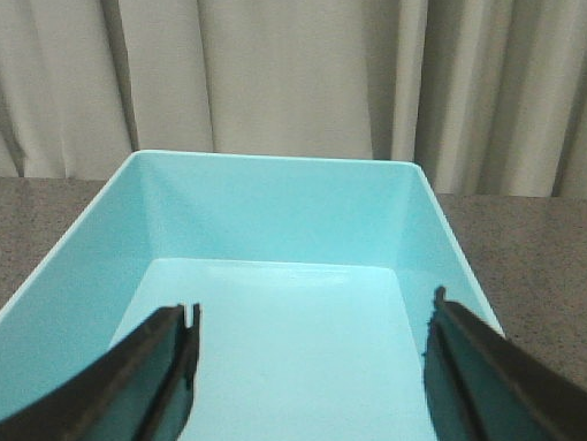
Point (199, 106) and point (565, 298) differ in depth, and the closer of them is point (565, 298).
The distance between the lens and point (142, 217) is 47.5 centimeters.
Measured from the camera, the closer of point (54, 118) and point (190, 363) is point (190, 363).
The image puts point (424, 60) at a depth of 64.0 centimeters.
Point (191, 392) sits 11.3 centimeters from the camera.
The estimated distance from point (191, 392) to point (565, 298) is 45.0 centimeters.
